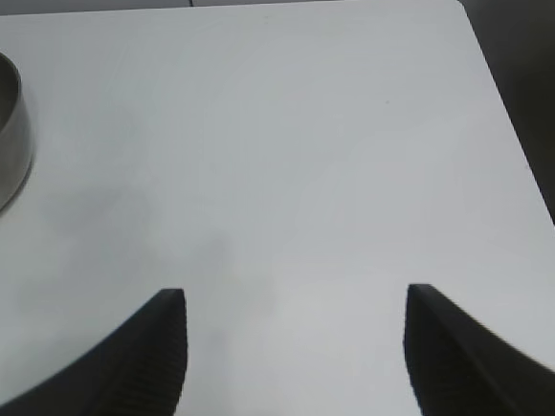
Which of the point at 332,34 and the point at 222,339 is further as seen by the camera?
the point at 332,34

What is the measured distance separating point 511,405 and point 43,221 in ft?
1.372

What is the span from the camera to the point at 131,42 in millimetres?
584

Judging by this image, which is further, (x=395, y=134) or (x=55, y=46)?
(x=55, y=46)

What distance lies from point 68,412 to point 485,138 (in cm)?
46.8

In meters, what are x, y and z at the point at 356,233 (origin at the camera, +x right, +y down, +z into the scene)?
(0.065, 0.021, 0.404)

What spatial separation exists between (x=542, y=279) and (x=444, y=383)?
322 mm

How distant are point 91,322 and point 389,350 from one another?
8.36 inches

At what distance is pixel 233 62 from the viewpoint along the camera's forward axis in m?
0.555

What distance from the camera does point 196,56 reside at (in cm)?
56.3

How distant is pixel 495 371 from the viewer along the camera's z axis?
0.080 m

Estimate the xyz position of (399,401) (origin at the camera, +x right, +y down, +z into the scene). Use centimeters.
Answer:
(7.9, 12.4, 32.0)

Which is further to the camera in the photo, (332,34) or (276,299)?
(332,34)

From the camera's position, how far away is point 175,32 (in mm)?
598

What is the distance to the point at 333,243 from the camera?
39.8cm

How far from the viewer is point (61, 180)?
0.449 m

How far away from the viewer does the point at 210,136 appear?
0.480m

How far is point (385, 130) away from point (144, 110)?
0.806ft

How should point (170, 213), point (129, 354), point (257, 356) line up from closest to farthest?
point (129, 354), point (257, 356), point (170, 213)

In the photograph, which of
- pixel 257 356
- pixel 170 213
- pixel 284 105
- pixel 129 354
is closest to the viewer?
pixel 129 354

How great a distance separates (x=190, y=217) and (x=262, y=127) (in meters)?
0.125

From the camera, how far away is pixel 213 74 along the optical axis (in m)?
0.543

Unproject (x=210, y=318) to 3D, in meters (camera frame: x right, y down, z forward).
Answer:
(-0.048, 0.080, 0.359)
